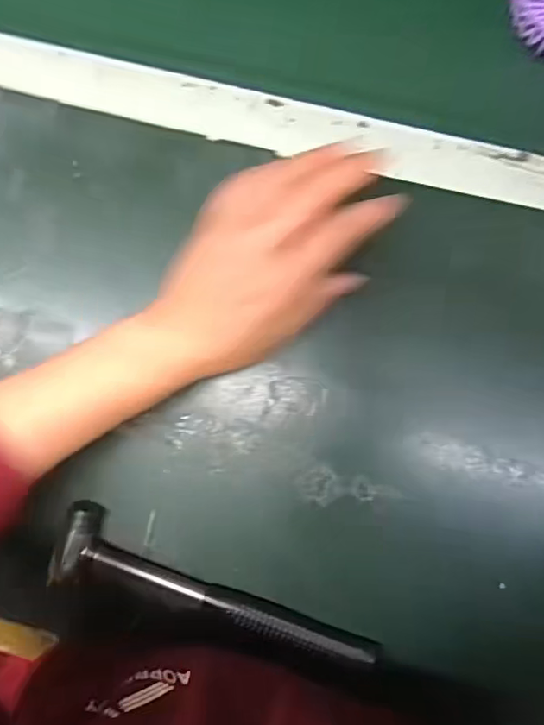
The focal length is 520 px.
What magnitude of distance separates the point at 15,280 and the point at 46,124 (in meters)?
0.11

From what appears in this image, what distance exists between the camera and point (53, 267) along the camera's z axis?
38.5cm

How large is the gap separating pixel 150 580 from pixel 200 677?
0.10 meters

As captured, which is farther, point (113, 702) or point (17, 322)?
point (17, 322)

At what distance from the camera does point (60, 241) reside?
385 millimetres

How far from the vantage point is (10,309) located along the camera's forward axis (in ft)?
1.25

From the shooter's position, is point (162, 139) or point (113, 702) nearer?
point (113, 702)

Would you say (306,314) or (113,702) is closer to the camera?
(113,702)

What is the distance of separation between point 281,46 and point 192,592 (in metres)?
0.70

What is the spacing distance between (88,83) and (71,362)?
0.677 ft

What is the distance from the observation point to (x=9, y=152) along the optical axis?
0.38 metres

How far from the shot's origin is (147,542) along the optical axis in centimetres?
36.9

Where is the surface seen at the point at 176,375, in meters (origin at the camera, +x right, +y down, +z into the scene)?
(-0.061, 0.010, 0.329)

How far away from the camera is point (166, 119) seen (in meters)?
0.38

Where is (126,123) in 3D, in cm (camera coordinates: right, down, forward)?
(-10.3, -16.5, 38.5)

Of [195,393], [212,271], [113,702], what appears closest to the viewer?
[113,702]

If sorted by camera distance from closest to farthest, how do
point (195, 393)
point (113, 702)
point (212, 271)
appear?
point (113, 702), point (212, 271), point (195, 393)

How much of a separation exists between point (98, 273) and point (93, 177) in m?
0.07

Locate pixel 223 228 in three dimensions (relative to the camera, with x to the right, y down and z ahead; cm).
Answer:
(-2.9, -7.5, 30.7)

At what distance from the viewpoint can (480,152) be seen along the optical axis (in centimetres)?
37.9

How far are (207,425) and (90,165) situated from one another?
0.20m

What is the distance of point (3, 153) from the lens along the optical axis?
383 millimetres

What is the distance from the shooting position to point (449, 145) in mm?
379
